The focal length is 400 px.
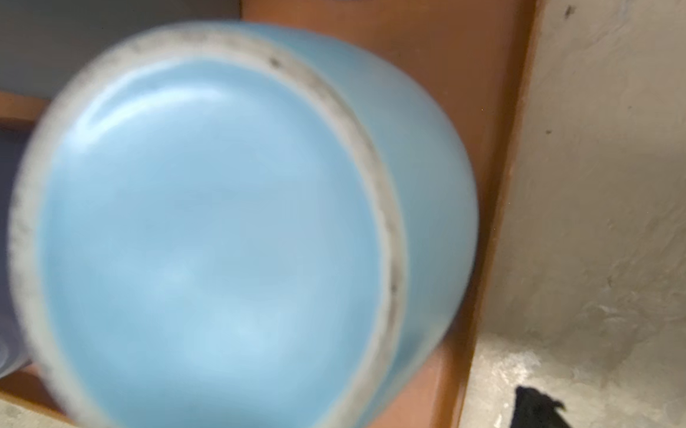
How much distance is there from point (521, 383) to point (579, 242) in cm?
5.4

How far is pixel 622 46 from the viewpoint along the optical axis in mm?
125

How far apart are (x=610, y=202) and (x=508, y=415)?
8.4 centimetres

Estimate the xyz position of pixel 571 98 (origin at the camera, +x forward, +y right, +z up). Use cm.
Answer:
(13.2, 8.2, 3.9)

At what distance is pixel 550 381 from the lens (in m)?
0.144

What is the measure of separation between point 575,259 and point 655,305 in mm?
31

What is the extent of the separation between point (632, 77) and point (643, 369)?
0.320 feet

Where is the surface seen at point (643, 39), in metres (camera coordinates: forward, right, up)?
(0.123, 0.103, 0.056)

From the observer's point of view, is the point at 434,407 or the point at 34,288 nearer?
the point at 34,288

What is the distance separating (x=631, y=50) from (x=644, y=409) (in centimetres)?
12.0

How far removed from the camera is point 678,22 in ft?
0.394

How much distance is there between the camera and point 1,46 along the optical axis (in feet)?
0.321

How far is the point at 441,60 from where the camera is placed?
14.0cm

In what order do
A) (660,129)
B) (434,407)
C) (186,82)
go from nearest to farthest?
(186,82) < (660,129) < (434,407)

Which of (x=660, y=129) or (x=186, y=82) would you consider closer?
(x=186, y=82)

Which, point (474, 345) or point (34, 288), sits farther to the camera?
point (474, 345)

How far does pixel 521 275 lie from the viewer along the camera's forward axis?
0.143 m

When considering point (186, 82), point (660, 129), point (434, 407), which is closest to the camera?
point (186, 82)

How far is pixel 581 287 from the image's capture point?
138 mm

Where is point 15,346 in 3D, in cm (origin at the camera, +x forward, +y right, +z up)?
(14.0, -10.2, -3.8)

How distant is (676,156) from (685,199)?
1.4 centimetres

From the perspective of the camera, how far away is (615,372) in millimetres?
138

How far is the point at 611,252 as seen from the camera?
134 millimetres
